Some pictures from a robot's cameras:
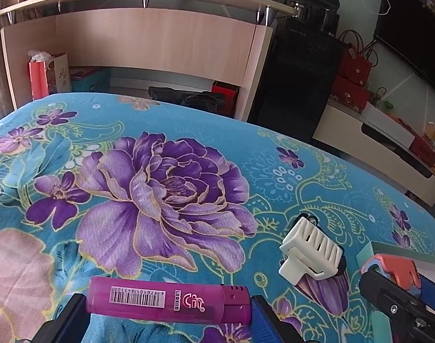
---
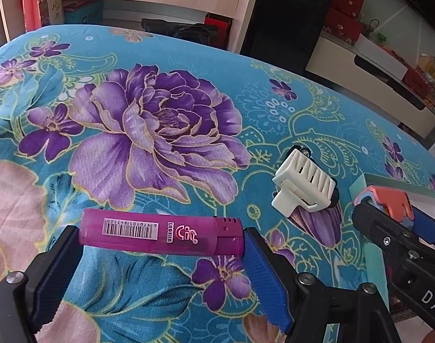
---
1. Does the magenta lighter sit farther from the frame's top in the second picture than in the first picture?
No.
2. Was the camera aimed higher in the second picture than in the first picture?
No.
